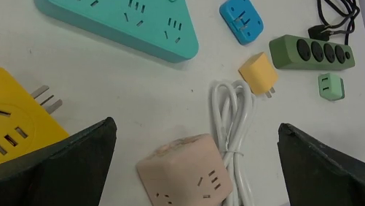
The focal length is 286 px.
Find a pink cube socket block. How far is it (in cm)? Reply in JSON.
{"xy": [186, 177], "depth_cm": 22.4}
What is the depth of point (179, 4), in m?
0.287
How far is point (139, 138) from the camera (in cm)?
26.7
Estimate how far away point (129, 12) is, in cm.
25.3
